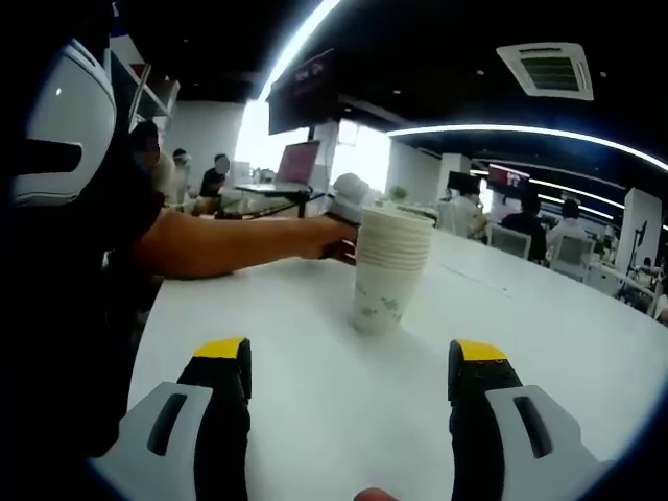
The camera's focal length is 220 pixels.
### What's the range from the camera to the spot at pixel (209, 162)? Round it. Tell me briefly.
I'd estimate 3.8 meters.

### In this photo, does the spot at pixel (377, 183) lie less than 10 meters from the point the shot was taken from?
yes

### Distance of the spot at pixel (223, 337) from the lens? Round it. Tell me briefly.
Around 0.2 meters.

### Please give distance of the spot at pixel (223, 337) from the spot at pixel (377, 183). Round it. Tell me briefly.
It comes to 6.2 meters.

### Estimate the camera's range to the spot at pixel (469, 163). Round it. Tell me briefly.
The spot at pixel (469, 163) sits about 6.5 meters away.

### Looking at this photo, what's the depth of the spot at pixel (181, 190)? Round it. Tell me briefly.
It's about 1.5 meters away.

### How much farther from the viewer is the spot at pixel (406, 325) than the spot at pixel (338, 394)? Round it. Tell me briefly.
By about 0.1 meters.

